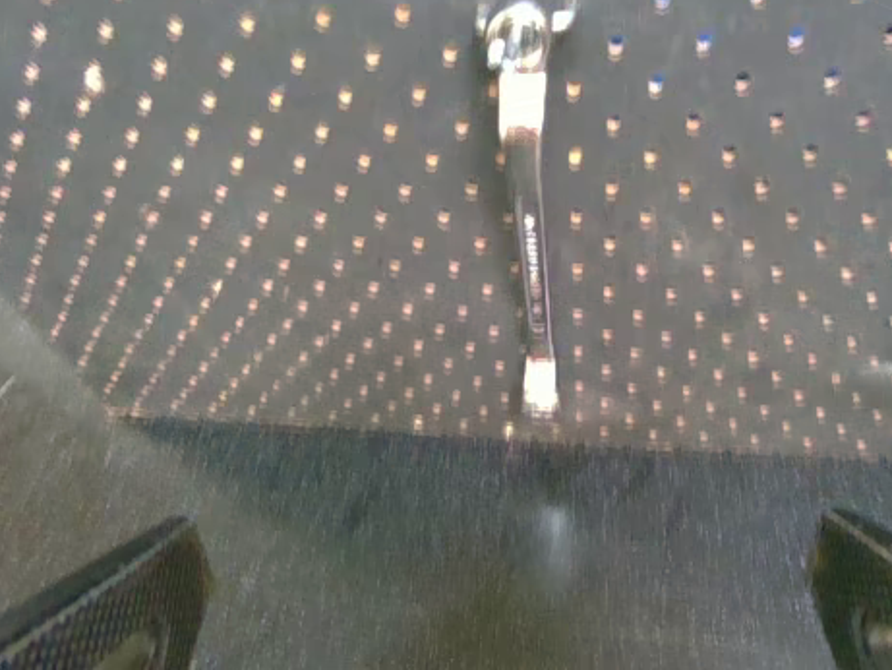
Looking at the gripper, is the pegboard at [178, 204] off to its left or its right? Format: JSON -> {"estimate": "left"}
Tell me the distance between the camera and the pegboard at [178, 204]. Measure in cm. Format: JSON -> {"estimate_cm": 25.7}
